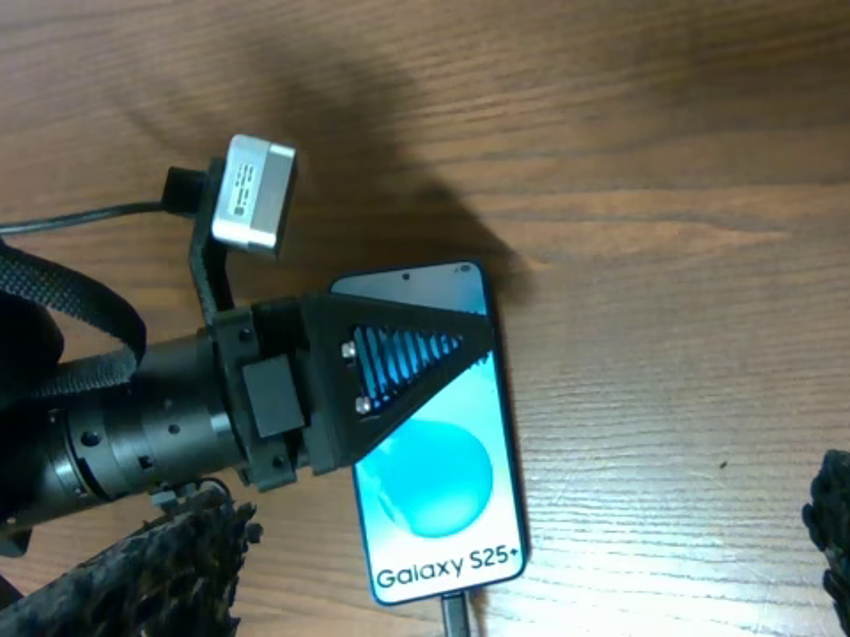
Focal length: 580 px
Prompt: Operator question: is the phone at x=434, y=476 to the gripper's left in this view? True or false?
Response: true

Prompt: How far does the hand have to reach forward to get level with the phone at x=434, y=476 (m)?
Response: around 0.154 m

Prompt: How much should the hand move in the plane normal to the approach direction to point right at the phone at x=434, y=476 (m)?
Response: left: 0.035 m and down: 0.120 m

